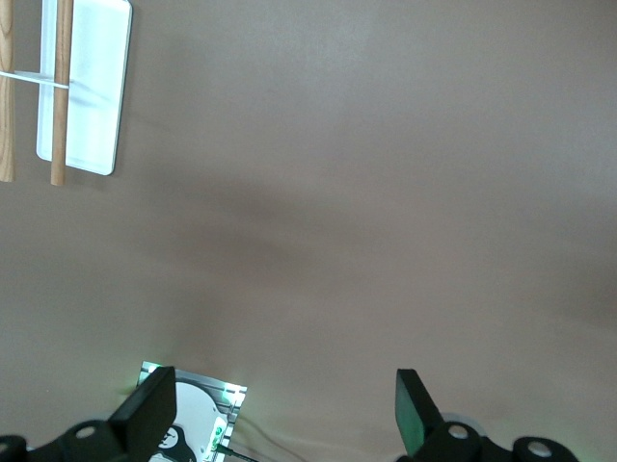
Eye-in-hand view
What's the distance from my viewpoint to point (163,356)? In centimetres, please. ~67.3 centimetres
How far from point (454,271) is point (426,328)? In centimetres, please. ~11.8 centimetres
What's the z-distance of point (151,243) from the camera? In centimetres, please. ~59.8 centimetres
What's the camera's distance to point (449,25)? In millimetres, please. ~507 millimetres
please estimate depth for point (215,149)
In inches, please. ~21.8 inches
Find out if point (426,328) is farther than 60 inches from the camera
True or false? false
